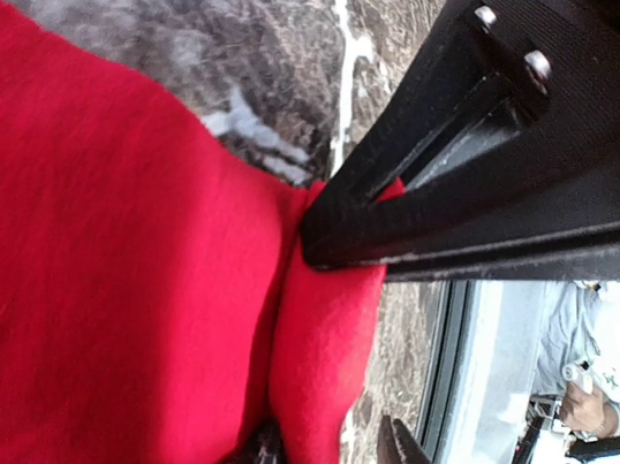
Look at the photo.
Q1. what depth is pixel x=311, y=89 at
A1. Roughly 10.5 centimeters from the viewpoint.

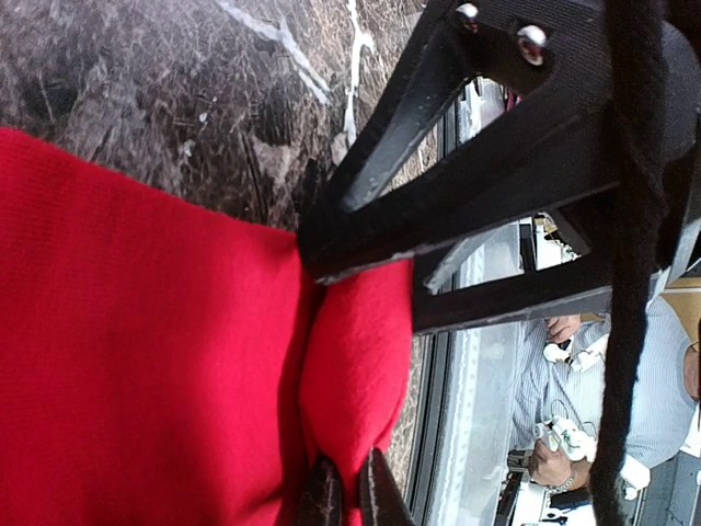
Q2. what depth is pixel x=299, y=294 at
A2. Roughly 9.0 centimeters from the viewpoint.

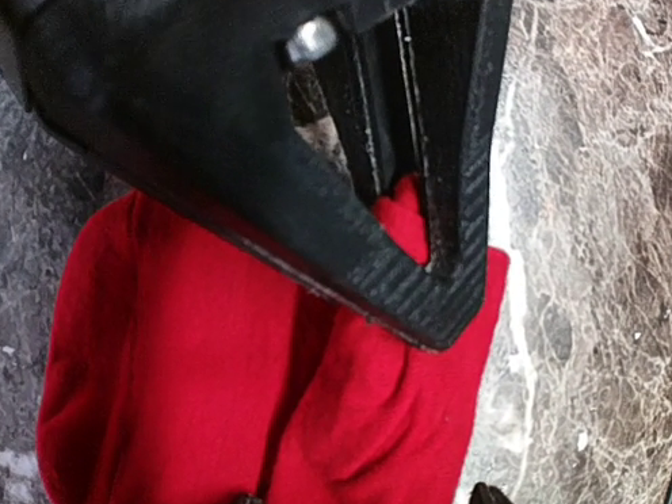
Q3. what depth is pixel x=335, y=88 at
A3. Roughly 7.9 centimeters from the viewpoint.

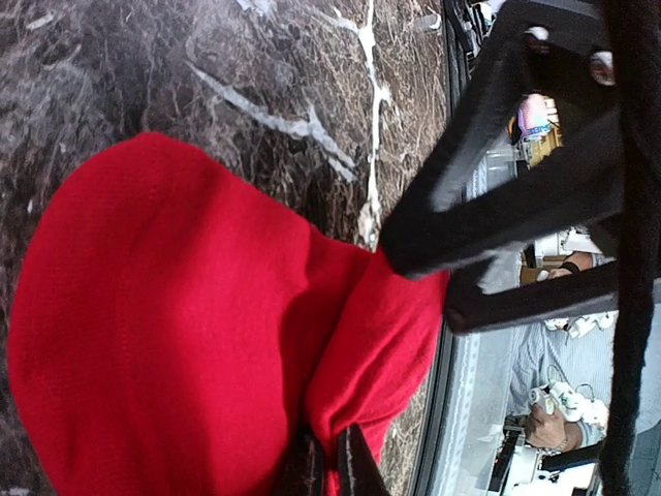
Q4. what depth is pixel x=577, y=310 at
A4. Roughly 8.1 centimeters from the viewpoint.

